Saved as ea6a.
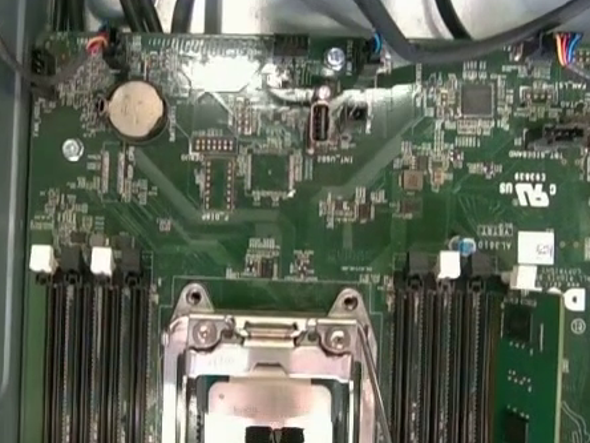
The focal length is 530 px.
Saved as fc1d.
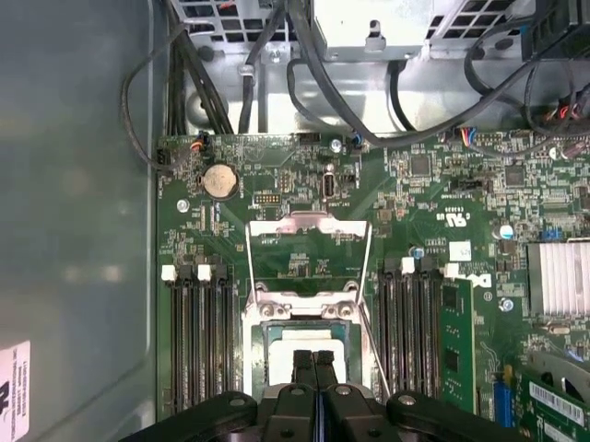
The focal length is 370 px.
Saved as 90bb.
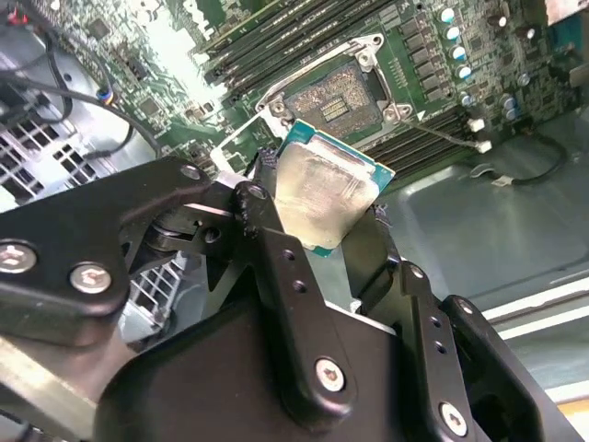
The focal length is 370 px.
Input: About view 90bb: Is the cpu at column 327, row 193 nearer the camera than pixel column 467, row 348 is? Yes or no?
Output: no
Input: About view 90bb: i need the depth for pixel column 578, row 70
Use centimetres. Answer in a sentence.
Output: It's roughly 23 cm from the lens.
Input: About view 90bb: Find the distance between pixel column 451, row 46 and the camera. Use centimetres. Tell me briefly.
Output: Approximately 25 cm.
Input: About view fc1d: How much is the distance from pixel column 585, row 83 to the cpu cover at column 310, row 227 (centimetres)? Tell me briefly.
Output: Straight line: 19 cm.
